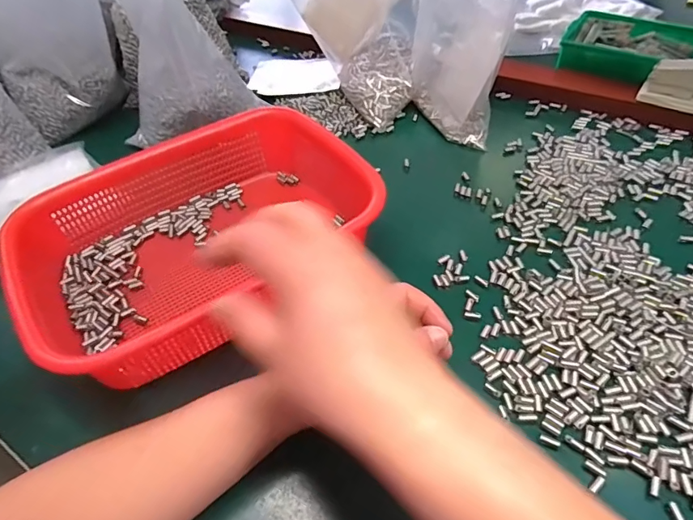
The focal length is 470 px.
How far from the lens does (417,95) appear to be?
57.6 cm

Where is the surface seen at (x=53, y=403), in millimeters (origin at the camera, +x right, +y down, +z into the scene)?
(-232, 113, 362)

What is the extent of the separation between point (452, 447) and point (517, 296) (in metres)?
0.239

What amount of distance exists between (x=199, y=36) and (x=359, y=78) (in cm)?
18.7

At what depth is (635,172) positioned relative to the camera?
1.567 feet

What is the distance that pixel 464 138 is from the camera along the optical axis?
529mm

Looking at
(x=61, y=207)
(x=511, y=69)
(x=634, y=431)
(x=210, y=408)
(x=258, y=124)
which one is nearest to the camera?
(x=210, y=408)

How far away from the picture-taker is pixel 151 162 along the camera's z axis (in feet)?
1.431

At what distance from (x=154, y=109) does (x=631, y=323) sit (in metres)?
0.503

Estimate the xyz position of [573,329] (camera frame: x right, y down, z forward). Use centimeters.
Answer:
(17.4, 5.3, 36.3)

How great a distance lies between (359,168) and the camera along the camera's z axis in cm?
39.4

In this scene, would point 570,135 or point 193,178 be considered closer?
point 193,178

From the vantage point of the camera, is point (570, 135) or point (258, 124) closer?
point (258, 124)

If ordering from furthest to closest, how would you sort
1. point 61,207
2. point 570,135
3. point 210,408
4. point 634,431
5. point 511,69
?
point 511,69, point 570,135, point 61,207, point 634,431, point 210,408

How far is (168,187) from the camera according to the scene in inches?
18.21

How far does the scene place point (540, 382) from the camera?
0.337m

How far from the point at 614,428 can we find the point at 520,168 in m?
0.274

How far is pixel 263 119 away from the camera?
463 millimetres

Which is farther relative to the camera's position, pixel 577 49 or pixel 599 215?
pixel 577 49

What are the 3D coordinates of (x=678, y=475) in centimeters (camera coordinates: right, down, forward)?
(20.4, 13.3, 29.3)

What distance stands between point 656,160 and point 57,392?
1.966 ft

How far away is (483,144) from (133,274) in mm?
389

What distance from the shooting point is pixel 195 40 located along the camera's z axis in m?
0.478
